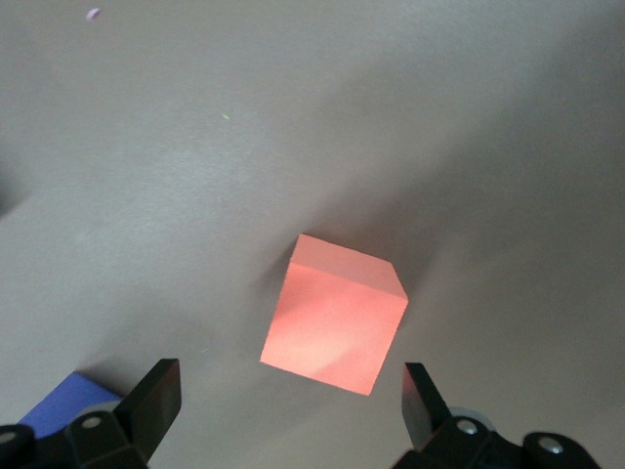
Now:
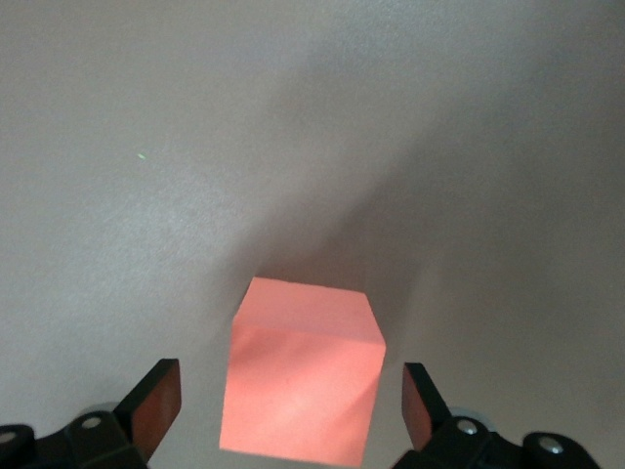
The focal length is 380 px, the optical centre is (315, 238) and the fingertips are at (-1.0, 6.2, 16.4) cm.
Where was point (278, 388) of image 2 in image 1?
[313, 320]
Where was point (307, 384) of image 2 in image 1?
[336, 320]
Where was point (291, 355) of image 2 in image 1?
[328, 295]
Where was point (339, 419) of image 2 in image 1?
[359, 353]
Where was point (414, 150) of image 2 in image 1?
[455, 149]
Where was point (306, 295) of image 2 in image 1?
[343, 254]
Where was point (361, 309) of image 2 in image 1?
[388, 272]
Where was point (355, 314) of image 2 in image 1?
[383, 274]
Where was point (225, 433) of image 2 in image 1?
[266, 349]
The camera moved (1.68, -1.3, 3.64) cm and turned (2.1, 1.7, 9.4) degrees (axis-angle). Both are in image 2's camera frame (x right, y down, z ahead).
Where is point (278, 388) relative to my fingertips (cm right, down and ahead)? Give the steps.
Same point in image 1: (313, 320)
Lens distortion: small
Without the rotation = (313, 320) rotated by (-2.1, -1.7, -9.4) degrees = (316, 335)
Shift in y = 335 - 388 = -53 px
Pixels from centre = 335 - 238 = 97 px
Depth = (focal length * move down - pixels from centre * move ahead) / shift = (380 * (-1.3) - 97 * 3.64) / (-53) = (-494 - 353.08) / (-53) = -847.08 / (-53) = 16.0 cm
Right of the camera = (x - centre x) * depth / focal length = (278 - 315) * 16.0 / 380 = -1.6 cm
Down from the camera = (y - centre y) * depth / focal length = (388 - 238) * 16.0 / 380 = 6.3 cm
Offset = (right, down, depth) - fingertips = (-1.6, 6.3, 16.0) - (-1.0, 6.2, 16.4) = (-0.6, 0.1, -0.4) cm
Between the fingers? yes
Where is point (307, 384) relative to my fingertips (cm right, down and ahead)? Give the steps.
Same point in image 1: (336, 320)
Lens distortion: small
Without the rotation = (336, 320) rotated by (-2.1, -1.7, -9.4) degrees = (339, 331)
Shift in y = 331 - 384 = -53 px
Pixels from centre = 331 - 238 = 93 px
Depth = (focal length * move down - pixels from centre * move ahead) / shift = (380 * (-1.3) - 93 * 3.64) / (-53) = (-494 - 338.52) / (-53) = -832.52 / (-53) = 15.7 cm
Right of the camera = (x - centre x) * depth / focal length = (307 - 315) * 15.7 / 380 = -0.3 cm
Down from the camera = (y - centre y) * depth / focal length = (384 - 238) * 15.7 / 380 = 6.0 cm
Offset = (right, down, depth) - fingertips = (-0.3, 6.0, 15.7) - (-1.0, 6.2, 16.4) = (0.7, -0.2, -0.7) cm
Between the fingers? yes
